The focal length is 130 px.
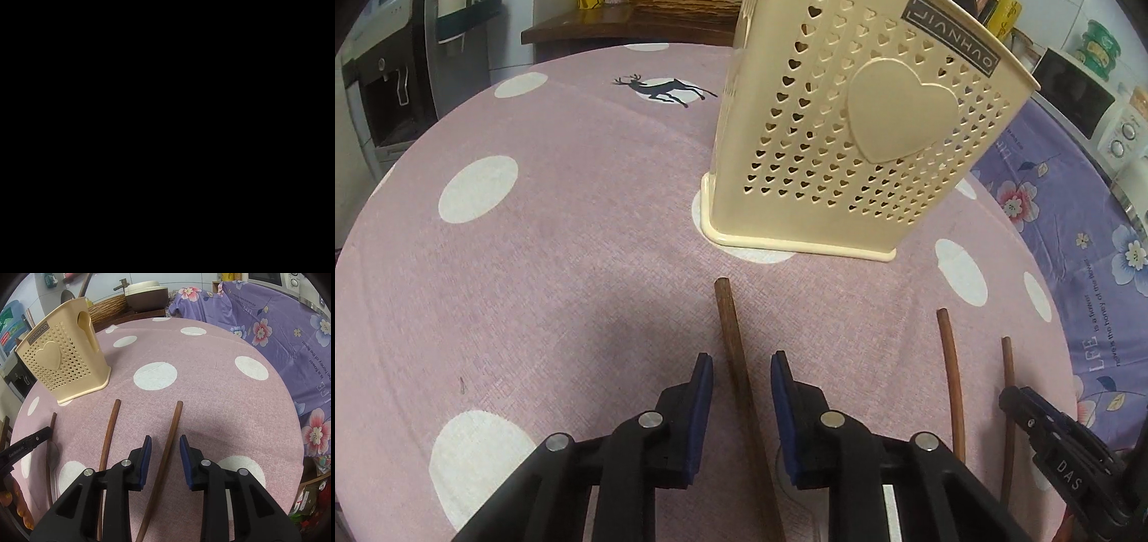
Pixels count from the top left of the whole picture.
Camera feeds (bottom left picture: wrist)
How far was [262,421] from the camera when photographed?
0.409ft

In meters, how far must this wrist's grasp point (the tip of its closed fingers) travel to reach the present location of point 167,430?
0.015

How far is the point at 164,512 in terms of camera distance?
8.7 centimetres

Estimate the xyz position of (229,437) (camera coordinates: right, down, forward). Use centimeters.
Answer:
(6.9, 3.3, 12.3)

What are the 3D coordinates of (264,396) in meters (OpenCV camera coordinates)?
(0.145, -0.015, 0.146)

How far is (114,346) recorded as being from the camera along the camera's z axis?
295 millimetres

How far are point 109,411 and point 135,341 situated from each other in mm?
209

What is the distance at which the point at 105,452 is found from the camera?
0.128 m

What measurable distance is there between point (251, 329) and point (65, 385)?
80.3 centimetres

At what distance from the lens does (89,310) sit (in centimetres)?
47.3

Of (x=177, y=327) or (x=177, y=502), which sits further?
(x=177, y=327)

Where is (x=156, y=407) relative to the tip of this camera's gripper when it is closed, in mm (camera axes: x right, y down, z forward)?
(-11, -35, 29)

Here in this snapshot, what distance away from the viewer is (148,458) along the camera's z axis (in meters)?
0.093

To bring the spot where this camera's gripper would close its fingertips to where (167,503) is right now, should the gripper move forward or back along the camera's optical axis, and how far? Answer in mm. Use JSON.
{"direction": "back", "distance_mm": 36}

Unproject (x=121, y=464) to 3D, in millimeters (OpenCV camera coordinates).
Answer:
(-28, 37, 72)

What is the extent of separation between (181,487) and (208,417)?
8.3 centimetres

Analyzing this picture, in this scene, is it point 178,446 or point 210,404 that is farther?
point 210,404

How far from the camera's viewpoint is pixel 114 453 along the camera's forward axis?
0.129m

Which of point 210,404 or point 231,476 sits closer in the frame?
point 231,476

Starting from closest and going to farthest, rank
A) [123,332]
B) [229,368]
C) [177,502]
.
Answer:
[177,502], [229,368], [123,332]

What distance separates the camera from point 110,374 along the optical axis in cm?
21.5

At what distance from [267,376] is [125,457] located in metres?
0.253

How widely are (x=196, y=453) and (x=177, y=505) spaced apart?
56mm

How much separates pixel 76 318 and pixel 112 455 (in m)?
0.175

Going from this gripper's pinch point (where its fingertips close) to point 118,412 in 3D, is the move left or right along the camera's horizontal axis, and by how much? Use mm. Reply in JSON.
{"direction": "left", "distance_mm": 64}

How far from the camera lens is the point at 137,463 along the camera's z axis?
0.076m

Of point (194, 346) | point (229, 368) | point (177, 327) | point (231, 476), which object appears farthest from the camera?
point (177, 327)
